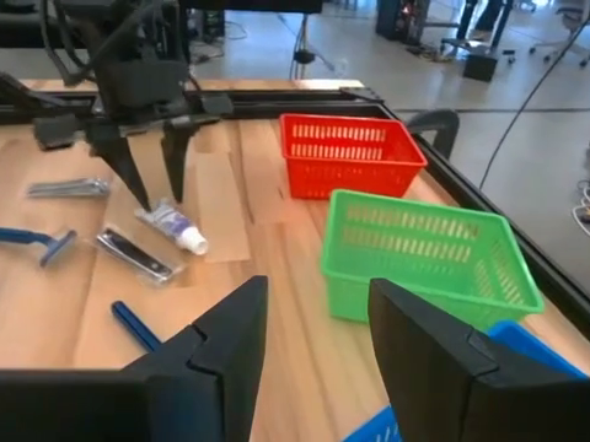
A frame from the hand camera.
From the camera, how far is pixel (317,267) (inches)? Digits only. 14.2
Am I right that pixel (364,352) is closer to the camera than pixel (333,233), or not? yes
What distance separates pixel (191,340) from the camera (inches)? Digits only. 2.6
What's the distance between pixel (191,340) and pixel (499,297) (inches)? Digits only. 11.7
